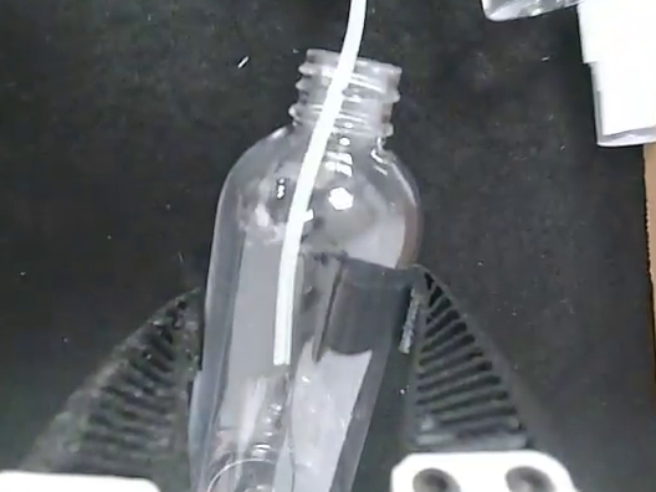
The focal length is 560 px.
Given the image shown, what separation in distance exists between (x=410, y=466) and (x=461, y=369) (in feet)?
0.087

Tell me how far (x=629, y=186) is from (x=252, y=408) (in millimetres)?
129

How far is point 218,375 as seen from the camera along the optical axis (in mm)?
120

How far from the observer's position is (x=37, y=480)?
0.076 metres

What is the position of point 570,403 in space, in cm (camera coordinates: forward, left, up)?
(17.7, -7.4, -4.8)

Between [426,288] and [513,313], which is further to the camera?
[513,313]

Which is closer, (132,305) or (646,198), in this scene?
(132,305)

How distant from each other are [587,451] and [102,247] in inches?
6.13

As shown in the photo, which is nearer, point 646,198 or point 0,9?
point 0,9

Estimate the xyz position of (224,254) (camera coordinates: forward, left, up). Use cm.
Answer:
(11.7, 2.2, -0.2)

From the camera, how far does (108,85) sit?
0.463ft

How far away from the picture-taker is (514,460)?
3.22 inches

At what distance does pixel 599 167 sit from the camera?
0.170 m

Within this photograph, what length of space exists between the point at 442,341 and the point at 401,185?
3.3 cm

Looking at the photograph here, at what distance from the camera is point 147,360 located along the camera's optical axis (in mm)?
103

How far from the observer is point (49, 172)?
0.462 feet

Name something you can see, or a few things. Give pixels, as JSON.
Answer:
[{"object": "clear uncapped bottle", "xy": [295, 245]}]

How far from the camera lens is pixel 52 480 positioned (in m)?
0.077
